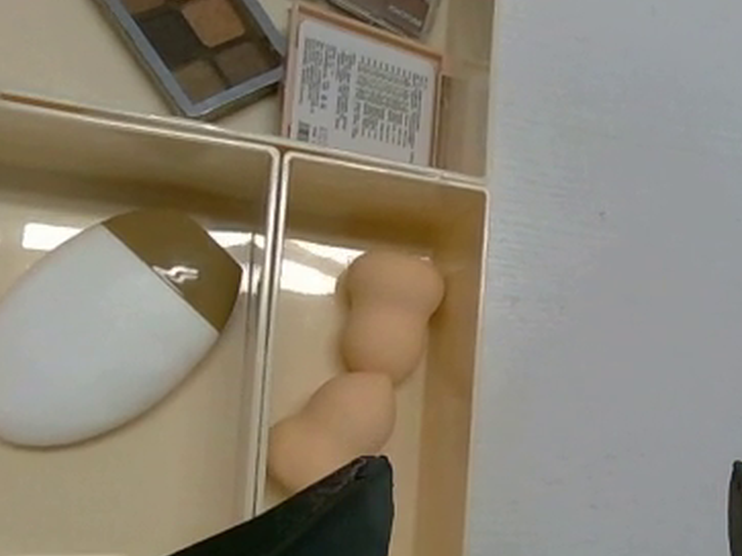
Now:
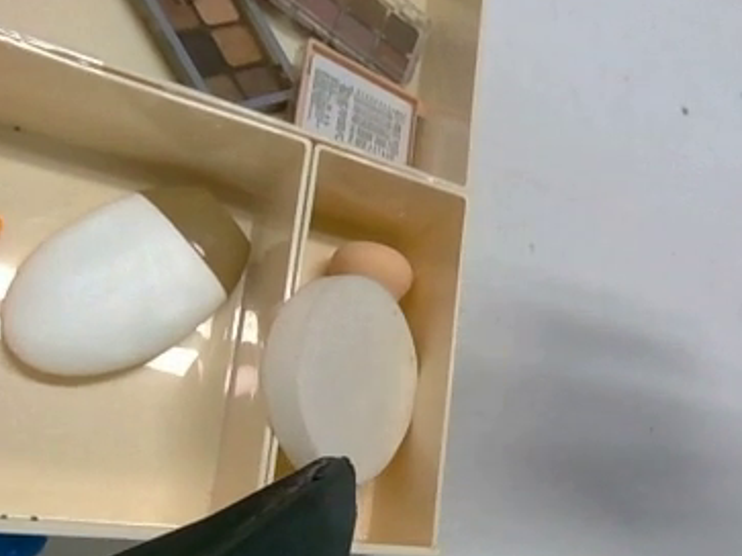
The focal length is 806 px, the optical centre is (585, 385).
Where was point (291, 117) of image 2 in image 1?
[278, 106]
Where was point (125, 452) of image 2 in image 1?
[130, 516]
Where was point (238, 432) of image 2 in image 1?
[239, 494]
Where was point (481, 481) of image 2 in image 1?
[545, 504]
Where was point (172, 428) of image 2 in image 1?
[179, 484]
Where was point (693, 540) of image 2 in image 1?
out of view
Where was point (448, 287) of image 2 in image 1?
[471, 304]
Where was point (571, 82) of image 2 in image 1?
out of view
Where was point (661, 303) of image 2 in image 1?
out of view
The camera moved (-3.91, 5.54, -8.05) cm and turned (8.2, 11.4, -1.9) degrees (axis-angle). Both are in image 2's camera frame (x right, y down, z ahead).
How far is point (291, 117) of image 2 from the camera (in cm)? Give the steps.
Same point in image 1: (278, 106)
Lens distortion: small
With the camera's turn undone = (278, 106) rotated by (-8.2, -11.4, 1.9) degrees = (103, 196)
Parallax in x = 103 - 291 = -188 px
Pixels from centre = 103 - 585 = -482 px
Depth = (focal length * move right - pixels from centre * move ahead) / parallax = (806 * (-3.91) - (-482) * (-8.05)) / (-188) = (-3151.46 - 3880.1) / (-188) = -7031.56 / (-188) = 37.4 cm
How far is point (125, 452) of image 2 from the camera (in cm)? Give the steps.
Same point in image 1: (130, 516)
Lens distortion: small
With the camera's turn undone = (130, 516) rotated by (-8.2, -11.4, 1.9) degrees = (-143, 648)
Parallax in x = -143 - 125 = -268 px
Pixels from centre = -143 - 585 = -728 px
Depth = (focal length * move right - pixels from centre * move ahead) / parallax = (806 * (-3.91) - (-728) * (-8.05)) / (-268) = (-3151.46 - 5860.4) / (-268) = -9011.86 / (-268) = 33.6 cm
